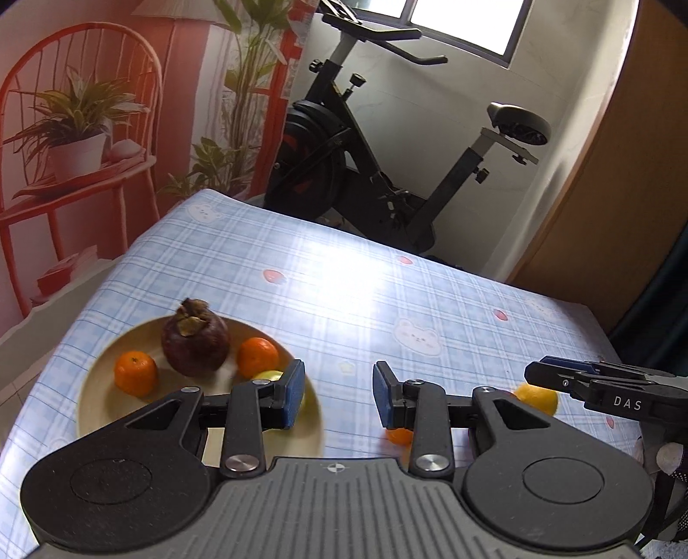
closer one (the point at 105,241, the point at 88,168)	the point at 88,168
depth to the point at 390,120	120 cm
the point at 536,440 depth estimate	6 cm
